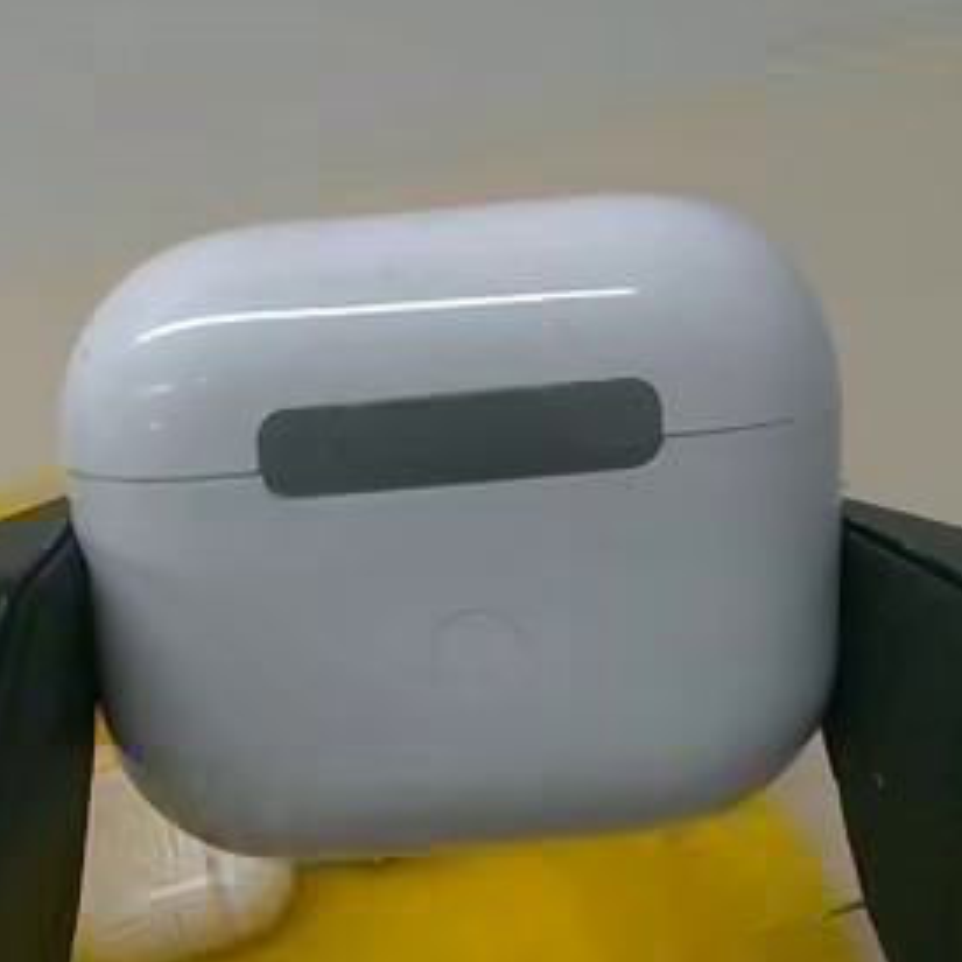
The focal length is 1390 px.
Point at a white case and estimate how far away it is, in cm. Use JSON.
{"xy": [453, 519], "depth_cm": 8.5}
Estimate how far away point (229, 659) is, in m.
0.087
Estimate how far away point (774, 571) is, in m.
0.085
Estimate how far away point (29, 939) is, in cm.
7.4
